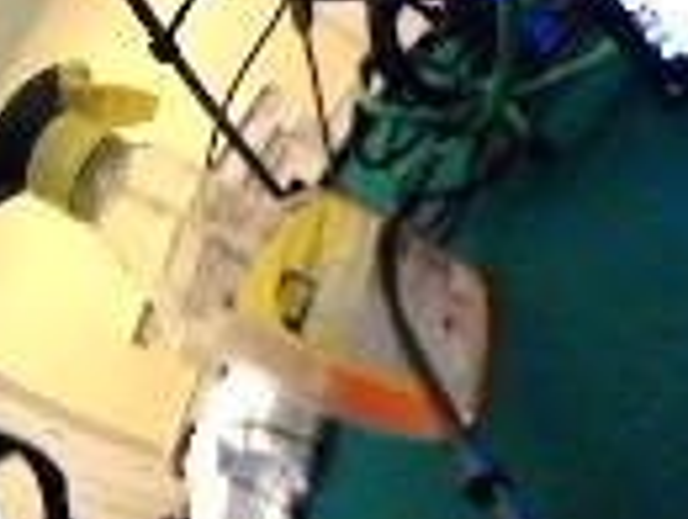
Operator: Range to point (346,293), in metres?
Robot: roughly 0.144 metres
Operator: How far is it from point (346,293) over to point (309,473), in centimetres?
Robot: roughly 19.2 centimetres
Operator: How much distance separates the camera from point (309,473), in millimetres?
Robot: roughly 269 millimetres
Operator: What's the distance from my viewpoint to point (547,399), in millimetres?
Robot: roughly 123 millimetres
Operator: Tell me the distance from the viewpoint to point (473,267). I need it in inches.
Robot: roughly 8.2 inches
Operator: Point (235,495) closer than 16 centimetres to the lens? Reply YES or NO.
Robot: NO
